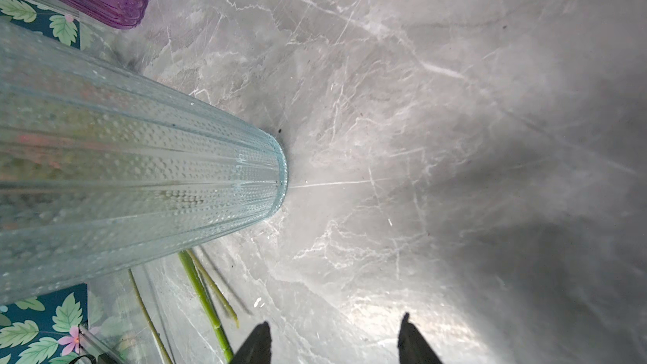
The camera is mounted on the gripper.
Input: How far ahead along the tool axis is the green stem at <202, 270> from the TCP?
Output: 13.9 centimetres forward.
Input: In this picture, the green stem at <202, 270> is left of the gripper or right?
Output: Left, that's it.
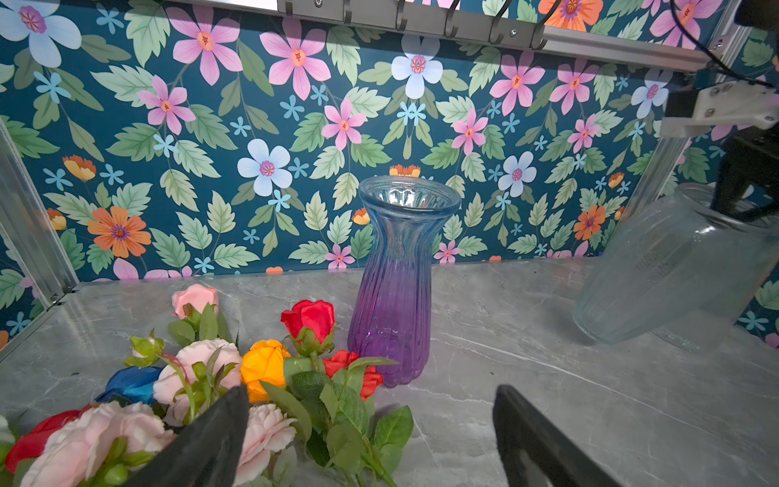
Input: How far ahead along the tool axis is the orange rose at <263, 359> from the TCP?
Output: 15.1 centimetres forward.
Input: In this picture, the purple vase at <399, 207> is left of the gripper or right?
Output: Right, that's it.
